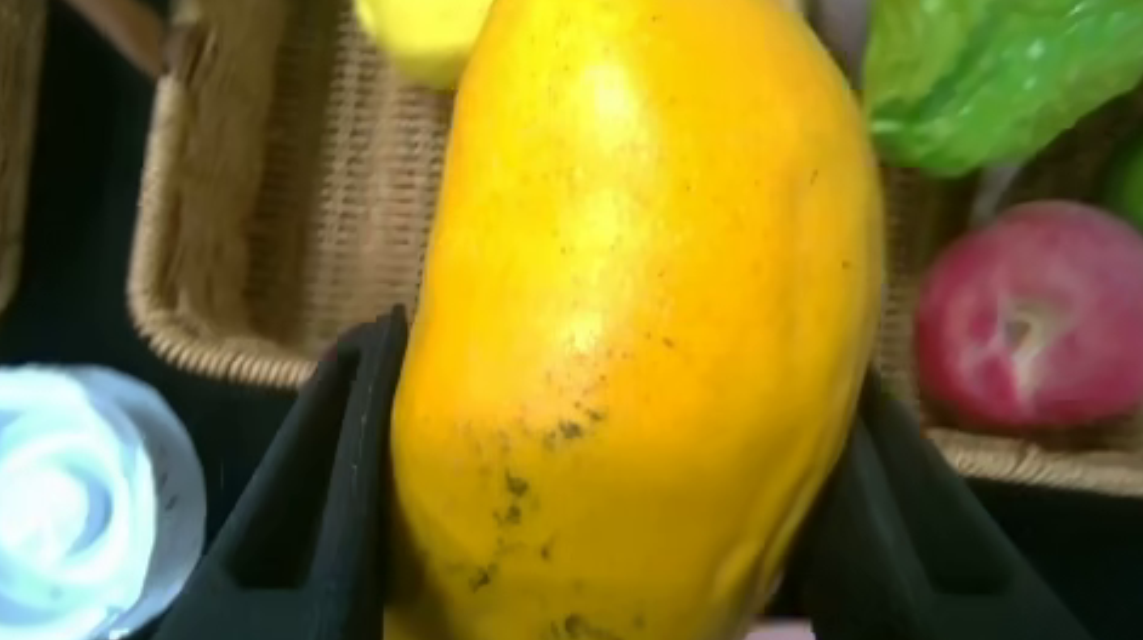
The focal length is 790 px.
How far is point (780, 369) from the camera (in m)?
0.086
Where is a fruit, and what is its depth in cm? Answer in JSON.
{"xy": [632, 350], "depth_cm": 8.4}
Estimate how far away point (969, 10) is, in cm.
19.2
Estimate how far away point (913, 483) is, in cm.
10.1
